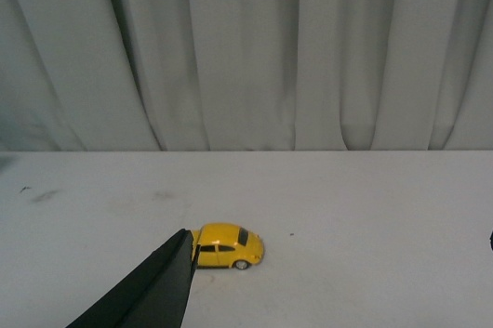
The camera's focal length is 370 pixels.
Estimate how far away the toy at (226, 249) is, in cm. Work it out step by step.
Actual size ~ 4.6 cm
Edge pixels: (226, 267), (228, 223)
Size in the image = sqrt((228 - 226)**2 + (267 - 223)**2) = 44 px
Depth = focal length * actual size / size in the image = 370 * 4.6 / 44 = 38.7 cm
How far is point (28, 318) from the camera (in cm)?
37.0
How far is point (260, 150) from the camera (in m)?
0.584
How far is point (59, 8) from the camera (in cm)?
44.6
